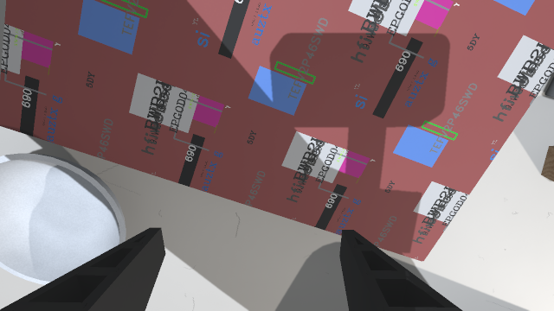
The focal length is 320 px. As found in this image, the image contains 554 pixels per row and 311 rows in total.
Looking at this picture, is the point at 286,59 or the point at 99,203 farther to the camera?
the point at 99,203

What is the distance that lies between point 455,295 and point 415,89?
157 millimetres

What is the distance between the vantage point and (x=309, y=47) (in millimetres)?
142

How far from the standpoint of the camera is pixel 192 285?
0.692 feet

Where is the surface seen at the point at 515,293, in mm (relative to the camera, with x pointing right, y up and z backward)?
(165, -95, -221)

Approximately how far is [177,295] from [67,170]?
0.106 meters

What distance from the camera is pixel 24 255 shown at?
7.08 inches

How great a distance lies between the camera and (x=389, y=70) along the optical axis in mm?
147

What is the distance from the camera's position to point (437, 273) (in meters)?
0.212

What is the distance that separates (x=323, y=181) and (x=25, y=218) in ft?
0.557

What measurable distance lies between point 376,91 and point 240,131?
0.068m

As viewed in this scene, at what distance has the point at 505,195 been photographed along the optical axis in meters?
0.191

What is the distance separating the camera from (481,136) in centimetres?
16.0

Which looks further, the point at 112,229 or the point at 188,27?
the point at 112,229

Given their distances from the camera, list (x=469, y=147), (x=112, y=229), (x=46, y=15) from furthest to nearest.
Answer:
(x=112, y=229) → (x=469, y=147) → (x=46, y=15)

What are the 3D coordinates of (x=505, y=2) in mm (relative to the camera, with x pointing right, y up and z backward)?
(98, 66, -137)

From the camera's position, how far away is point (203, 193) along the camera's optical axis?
0.610 feet
